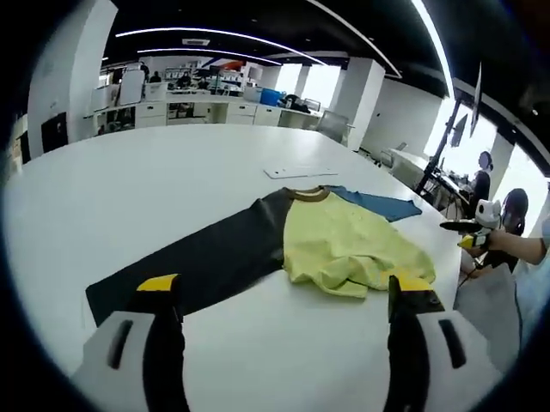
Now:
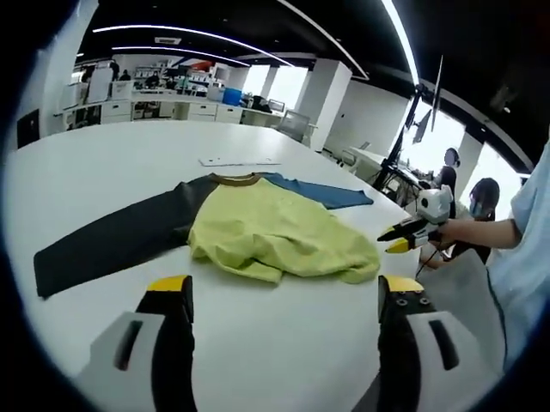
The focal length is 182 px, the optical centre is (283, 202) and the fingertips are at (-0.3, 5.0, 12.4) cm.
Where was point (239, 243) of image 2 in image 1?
[337, 266]
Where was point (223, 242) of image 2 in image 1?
[323, 266]
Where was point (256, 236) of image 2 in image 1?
[351, 259]
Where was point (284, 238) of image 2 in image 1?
[368, 257]
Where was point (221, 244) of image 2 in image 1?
[322, 268]
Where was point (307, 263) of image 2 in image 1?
[385, 279]
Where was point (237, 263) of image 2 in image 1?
[336, 285]
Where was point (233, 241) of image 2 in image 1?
[331, 265]
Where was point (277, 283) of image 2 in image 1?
[364, 298]
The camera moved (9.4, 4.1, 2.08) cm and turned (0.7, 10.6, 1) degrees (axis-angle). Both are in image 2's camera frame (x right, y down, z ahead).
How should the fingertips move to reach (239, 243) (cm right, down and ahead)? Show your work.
In image 1: (337, 266)
Lens distortion: too large to triangulate
Estimated depth ≈ 24.3 cm
Right of the camera ≈ -6.1 cm
Down from the camera ≈ 5.7 cm
From the fingertips = (right, down, depth) - fingertips = (-6.1, 5.7, 24.3) - (-0.3, 5.0, 12.4) = (-5.8, 0.7, 11.9) cm
Would closing now pinch that exact spot? no
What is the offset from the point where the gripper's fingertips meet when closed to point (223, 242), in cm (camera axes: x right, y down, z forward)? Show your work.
In image 1: (323, 266)
Lens distortion: too large to triangulate
Estimated depth ≈ 23.5 cm
Right of the camera ≈ -8.3 cm
Down from the camera ≈ 5.5 cm
From the fingertips = (right, down, depth) - fingertips = (-8.3, 5.5, 23.5) - (-0.3, 5.0, 12.4) = (-8.0, 0.5, 11.1) cm
Would closing now pinch that exact spot? no
